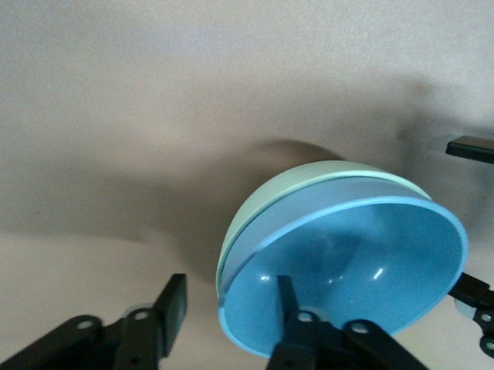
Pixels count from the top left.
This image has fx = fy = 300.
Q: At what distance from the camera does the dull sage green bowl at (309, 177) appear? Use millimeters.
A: 146 mm
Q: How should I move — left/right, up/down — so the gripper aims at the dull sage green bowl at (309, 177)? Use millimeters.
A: right 40 mm, then up 69 mm
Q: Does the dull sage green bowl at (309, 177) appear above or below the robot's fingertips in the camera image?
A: above
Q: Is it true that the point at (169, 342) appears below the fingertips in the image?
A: yes
